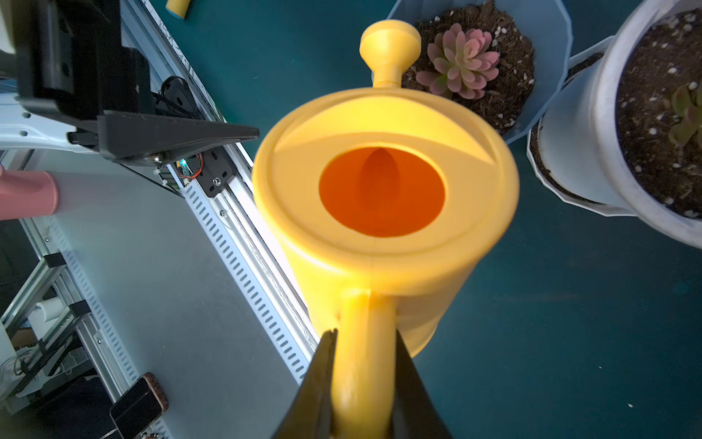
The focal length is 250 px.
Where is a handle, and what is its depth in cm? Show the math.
Location: (364, 360)
Edges: (334, 364), (395, 366)
Size in the image = √((395 - 334)² + (366 - 364)²) = 61 px
Physical size ≈ 1.4 cm
Depth = focal length · physical size / size in the image = 250 · 1.4 / 61 = 5.7 cm
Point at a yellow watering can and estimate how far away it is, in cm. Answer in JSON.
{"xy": [391, 145], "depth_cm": 9.0}
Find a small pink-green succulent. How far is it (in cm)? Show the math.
Location: (464, 63)
Edges: (427, 53), (497, 73)
Size in the image = √((497 - 427)² + (73 - 53)²) = 73 px
Physical size ≈ 6.1 cm
Depth = focal length · physical size / size in the image = 250 · 6.1 / 73 = 20.9 cm
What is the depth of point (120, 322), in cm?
52.0
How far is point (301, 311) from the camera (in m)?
0.39
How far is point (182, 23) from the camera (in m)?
0.41
